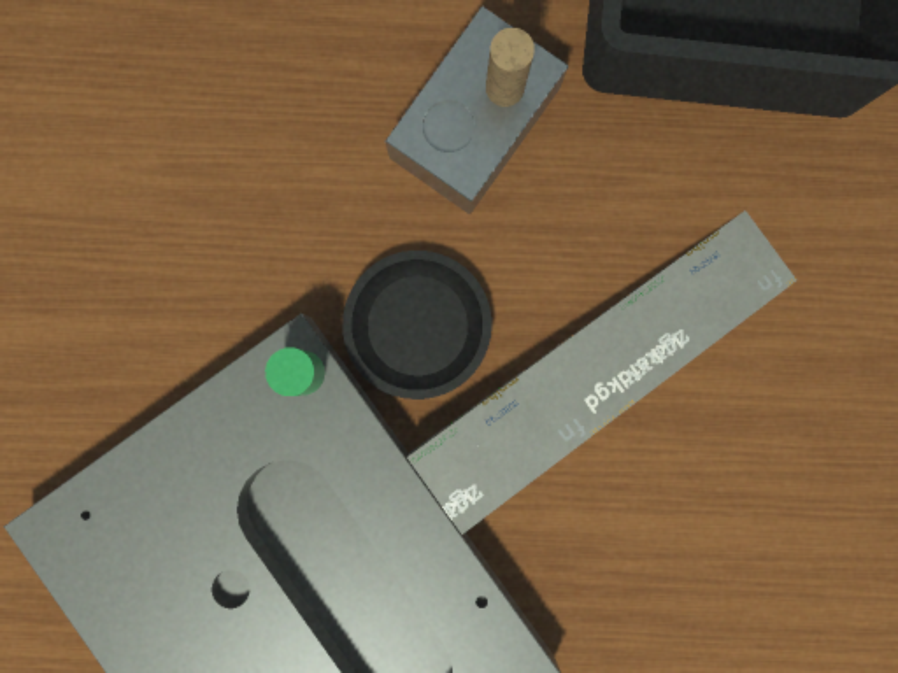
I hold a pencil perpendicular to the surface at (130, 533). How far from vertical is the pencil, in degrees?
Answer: 0
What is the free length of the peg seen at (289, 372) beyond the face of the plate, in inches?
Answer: 1.6
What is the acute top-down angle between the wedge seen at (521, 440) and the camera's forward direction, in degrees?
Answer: 54
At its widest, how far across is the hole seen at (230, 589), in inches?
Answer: 0.7
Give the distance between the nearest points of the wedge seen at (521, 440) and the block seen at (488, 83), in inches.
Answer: 3.1
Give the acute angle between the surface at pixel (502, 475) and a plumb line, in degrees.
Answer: 79
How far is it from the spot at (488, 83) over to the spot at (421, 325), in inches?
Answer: 4.8
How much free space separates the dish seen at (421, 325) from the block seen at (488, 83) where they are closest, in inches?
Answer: 1.0
